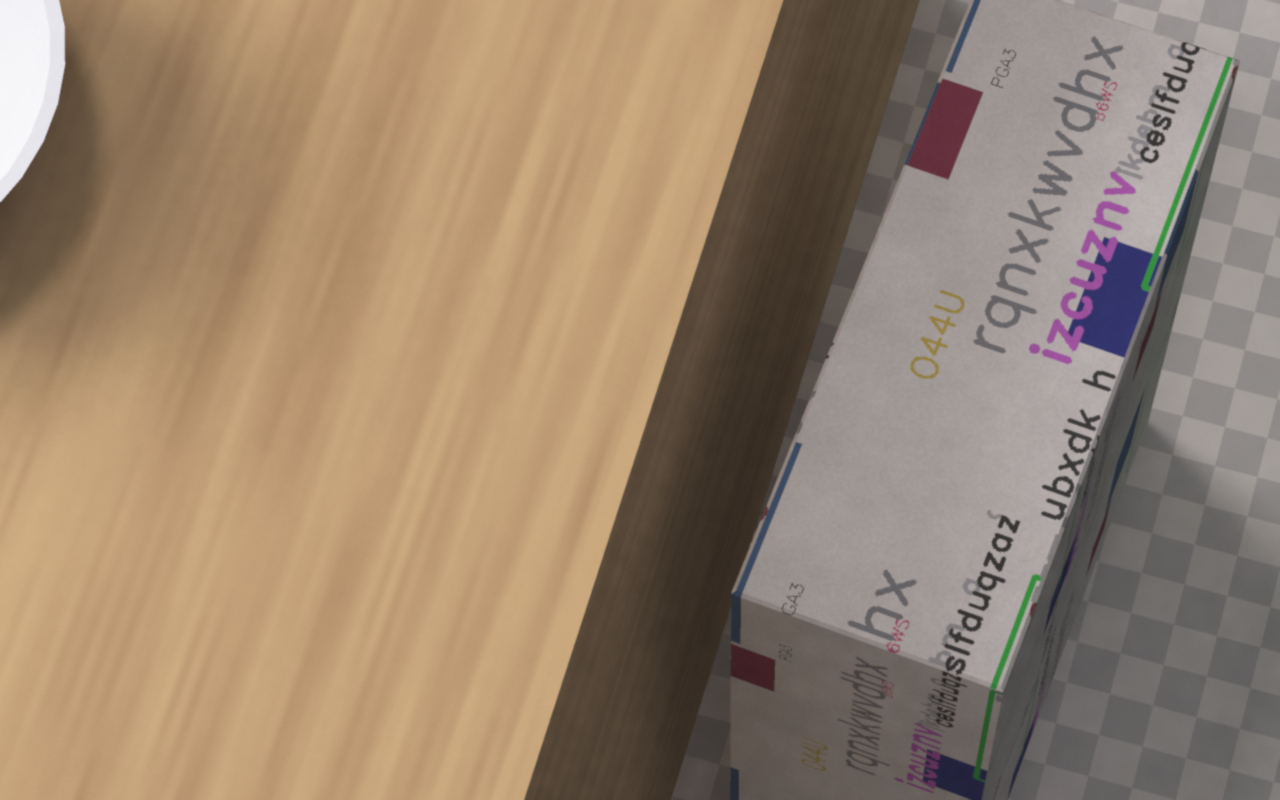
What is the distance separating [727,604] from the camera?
3.594 feet

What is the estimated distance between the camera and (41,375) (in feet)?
2.734

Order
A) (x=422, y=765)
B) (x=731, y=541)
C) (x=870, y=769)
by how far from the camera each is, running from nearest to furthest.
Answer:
(x=422, y=765), (x=870, y=769), (x=731, y=541)

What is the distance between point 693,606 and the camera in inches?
39.83

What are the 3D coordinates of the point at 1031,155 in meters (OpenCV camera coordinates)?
(0.085, -0.053, 0.916)

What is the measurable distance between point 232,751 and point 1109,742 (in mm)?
351

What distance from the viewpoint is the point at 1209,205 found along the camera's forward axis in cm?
114.8

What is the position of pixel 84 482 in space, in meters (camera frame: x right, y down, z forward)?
(-0.109, 0.016, 0.825)

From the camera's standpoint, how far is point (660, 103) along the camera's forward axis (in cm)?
85.3

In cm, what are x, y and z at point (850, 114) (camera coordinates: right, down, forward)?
(5.3, -7.2, 106.5)

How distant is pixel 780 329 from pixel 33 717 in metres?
0.287

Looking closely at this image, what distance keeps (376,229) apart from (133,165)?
52mm

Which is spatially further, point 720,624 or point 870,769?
point 720,624

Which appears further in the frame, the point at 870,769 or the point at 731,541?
the point at 731,541

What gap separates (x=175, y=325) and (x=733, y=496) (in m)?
0.232

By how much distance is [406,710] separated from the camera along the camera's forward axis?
806 millimetres

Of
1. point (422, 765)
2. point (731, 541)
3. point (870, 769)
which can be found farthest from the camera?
point (731, 541)

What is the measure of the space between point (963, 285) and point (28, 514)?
0.211 metres

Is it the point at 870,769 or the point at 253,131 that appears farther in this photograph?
the point at 870,769

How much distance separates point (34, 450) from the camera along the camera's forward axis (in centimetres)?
82.8

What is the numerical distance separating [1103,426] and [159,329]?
0.668 ft

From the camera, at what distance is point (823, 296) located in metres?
1.128

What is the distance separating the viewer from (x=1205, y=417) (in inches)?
44.27
